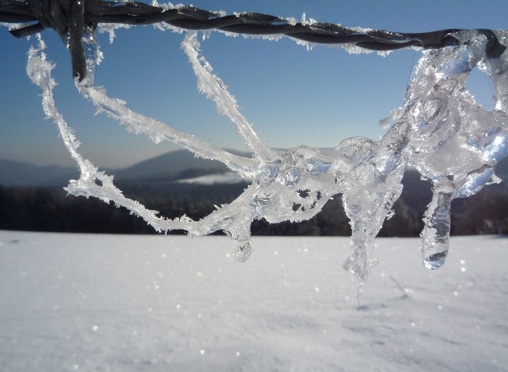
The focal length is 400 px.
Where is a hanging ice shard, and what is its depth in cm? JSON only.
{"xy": [339, 169], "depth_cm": 8.7}
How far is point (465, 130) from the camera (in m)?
0.091
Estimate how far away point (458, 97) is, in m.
0.089
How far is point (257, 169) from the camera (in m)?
0.083
